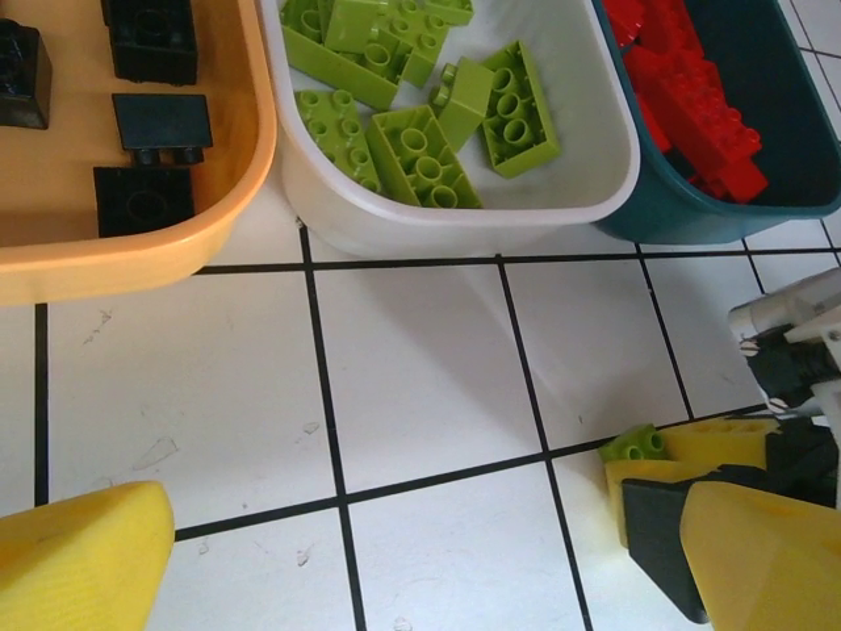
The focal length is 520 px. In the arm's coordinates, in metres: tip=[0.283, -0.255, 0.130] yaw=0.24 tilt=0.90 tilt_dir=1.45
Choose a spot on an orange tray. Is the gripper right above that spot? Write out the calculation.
Orange tray: at (132, 257)
Where the gripper would land: (297, 510)
Gap right in the image ≈ -0.064 m
Gap up in the image ≈ 0.067 m
Image right, in the arm's axes = (cos(yaw), sin(yaw)) = (cos(0.24), sin(0.24)) = (0.971, 0.238)
Image up, in the arm's axes = (-sin(yaw), cos(yaw)) = (-0.238, 0.971)
Move = gap right × image right + gap up × image up = -0.064 × (0.971, 0.238) + 0.067 × (-0.238, 0.971) = (-0.078, 0.050) m
Target = tip + move = (0.283, -0.255) + (-0.078, 0.050) = (0.205, -0.205) m
Length of the move = √((-0.078)² + 0.050²) = 0.093 m
Lined up (within 0.02 m)? 0.093 ≥ 0.02, so no
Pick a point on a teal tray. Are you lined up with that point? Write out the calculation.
Teal tray: at (710, 222)
Where the gripper would land: (297, 510)
Gap right in the image ≈ 0.189 m
Gap up in the image ≈ 0.139 m
Image right, in the arm's axes = (cos(yaw), sin(yaw)) = (cos(0.24), sin(0.24)) = (0.971, 0.238)
Image up, in the arm's axes = (-sin(yaw), cos(yaw)) = (-0.238, 0.971)
Move = gap right × image right + gap up × image up = 0.189 × (0.971, 0.238) + 0.139 × (-0.238, 0.971) = (0.150, 0.180) m
Target = tip + move = (0.283, -0.255) + (0.150, 0.180) = (0.433, -0.075) m
Length of the move = √(0.150² + 0.180²) = 0.234 m
Lined up (within 0.02 m)? 0.234 ≥ 0.02, so no
